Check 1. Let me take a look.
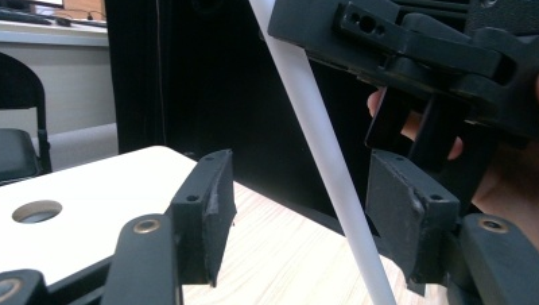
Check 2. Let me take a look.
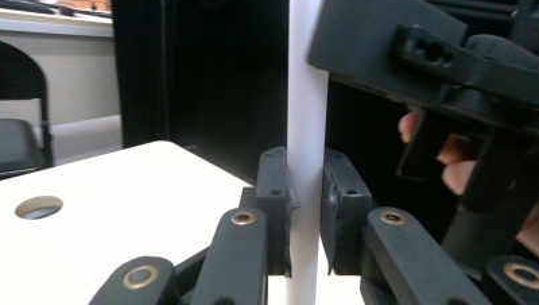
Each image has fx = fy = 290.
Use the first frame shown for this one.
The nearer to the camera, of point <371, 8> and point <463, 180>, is point <371, 8>.
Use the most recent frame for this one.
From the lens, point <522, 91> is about 65 millimetres away.
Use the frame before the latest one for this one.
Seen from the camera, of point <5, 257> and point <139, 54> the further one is point <139, 54>.
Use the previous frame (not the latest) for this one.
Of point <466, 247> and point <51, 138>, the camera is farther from point <51, 138>.
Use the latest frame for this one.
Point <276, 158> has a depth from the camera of 106 millimetres.
